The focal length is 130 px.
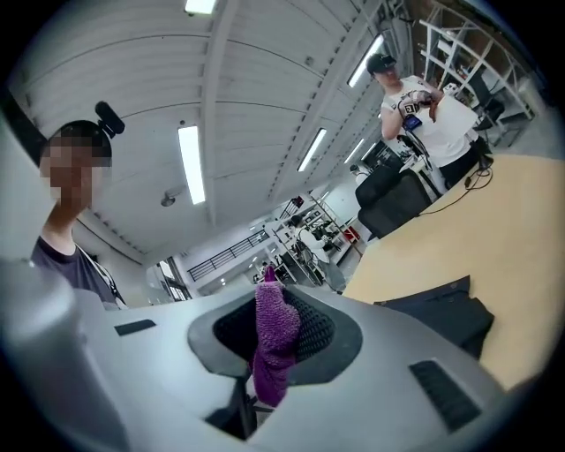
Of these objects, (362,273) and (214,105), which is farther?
(214,105)

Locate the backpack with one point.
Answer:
(441,317)

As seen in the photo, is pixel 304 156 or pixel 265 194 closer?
pixel 304 156

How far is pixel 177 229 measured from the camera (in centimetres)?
247.9

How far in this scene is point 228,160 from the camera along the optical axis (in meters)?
2.081

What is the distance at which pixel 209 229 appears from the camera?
10.201 feet

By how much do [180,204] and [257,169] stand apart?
5.509 feet

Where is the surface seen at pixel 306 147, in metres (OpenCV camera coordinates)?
(0.642, -1.737, 2.850)

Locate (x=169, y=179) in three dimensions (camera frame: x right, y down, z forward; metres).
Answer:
(-1.612, -0.628, 1.596)

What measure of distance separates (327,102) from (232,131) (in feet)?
6.084

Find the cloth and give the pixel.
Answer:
(275, 340)

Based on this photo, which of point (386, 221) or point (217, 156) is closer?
point (386, 221)

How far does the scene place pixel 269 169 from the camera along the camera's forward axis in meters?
3.006

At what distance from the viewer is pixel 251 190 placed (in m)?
3.217

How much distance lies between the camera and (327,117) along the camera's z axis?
8.492 feet

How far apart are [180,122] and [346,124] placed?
4091 millimetres

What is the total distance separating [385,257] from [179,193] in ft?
8.767

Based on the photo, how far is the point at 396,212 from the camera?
2.454 feet

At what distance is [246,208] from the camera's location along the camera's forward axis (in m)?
3.716
